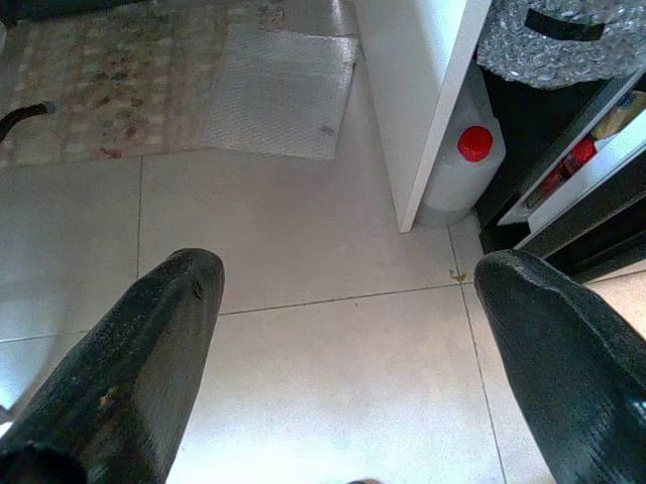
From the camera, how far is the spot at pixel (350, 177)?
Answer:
about 76.8cm
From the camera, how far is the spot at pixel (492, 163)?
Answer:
about 53.8cm
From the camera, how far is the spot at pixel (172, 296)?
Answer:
about 7.4cm
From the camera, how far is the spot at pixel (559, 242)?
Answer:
about 53.2cm
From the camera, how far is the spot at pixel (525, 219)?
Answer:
about 66.6cm
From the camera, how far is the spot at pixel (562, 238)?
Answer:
about 52.0cm
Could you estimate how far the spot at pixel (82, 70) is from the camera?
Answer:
about 88.8cm
